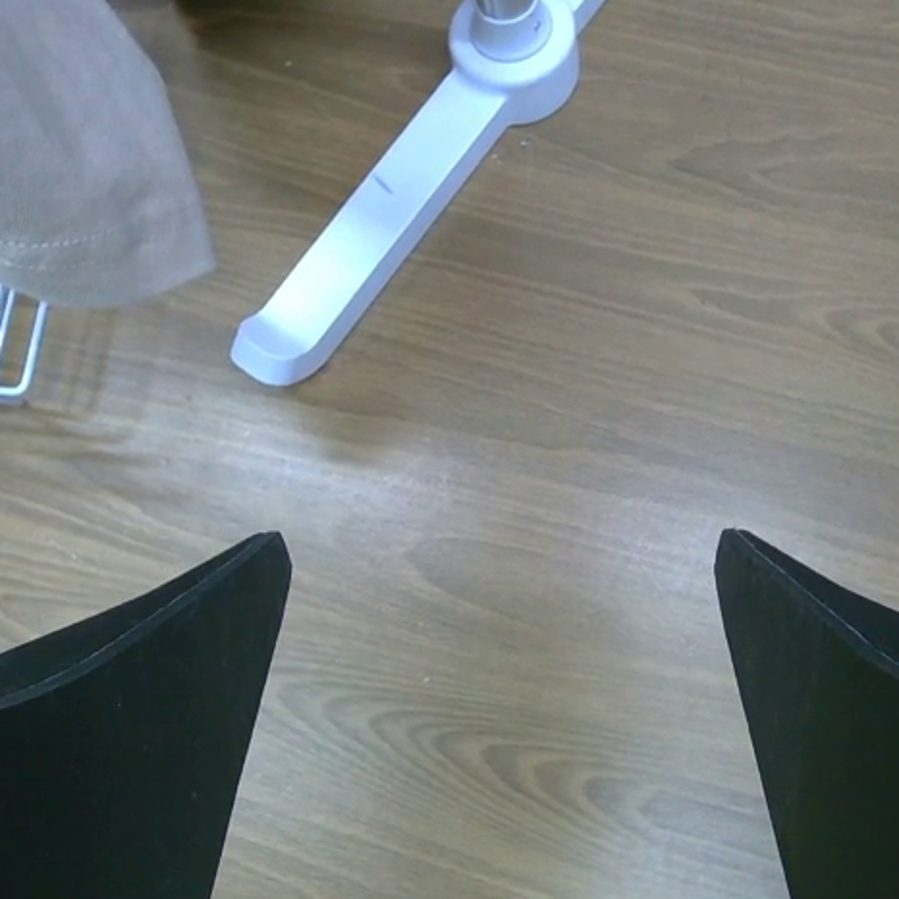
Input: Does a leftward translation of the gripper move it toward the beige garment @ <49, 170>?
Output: Yes
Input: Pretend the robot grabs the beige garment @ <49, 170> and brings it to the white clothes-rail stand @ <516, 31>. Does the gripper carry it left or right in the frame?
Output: Right
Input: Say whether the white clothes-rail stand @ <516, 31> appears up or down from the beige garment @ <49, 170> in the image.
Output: Up
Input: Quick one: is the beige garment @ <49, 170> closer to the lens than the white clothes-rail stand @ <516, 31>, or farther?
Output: Closer
